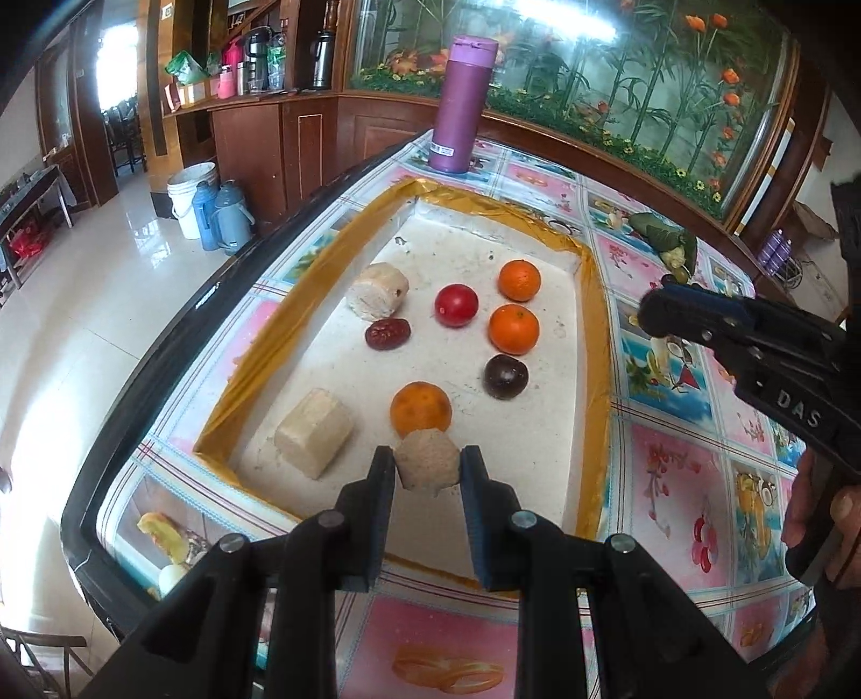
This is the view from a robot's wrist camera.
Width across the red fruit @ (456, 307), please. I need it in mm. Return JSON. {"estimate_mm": 30}
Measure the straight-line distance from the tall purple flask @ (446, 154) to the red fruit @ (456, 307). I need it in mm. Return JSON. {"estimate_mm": 319}
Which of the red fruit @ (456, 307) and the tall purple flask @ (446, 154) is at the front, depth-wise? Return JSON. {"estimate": "red fruit"}
